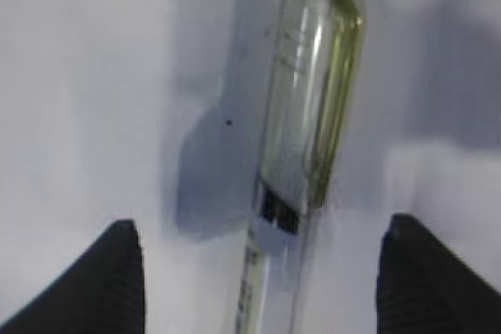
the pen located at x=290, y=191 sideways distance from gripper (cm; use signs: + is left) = -0.7
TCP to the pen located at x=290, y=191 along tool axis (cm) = 0.5
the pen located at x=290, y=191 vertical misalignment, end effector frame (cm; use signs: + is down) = -0.6
